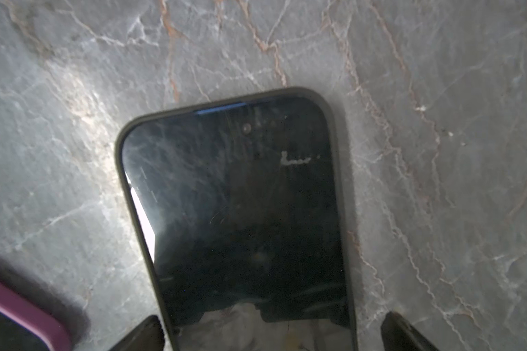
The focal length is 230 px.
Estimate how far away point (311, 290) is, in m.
0.092
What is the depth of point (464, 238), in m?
0.102
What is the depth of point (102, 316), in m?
0.099
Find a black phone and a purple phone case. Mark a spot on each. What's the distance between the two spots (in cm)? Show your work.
Black phone: pixel (227, 168), depth ≈ 8.0 cm
Purple phone case: pixel (58, 344), depth ≈ 9.1 cm
Offset in the image plane ≈ 9.3 cm
Depth offset = 9.1 − 8.0 = 1.1 cm
Distance = √(offset in the image plane² + depth offset²) = √(9.3² + 1.1²) = 9.4 cm
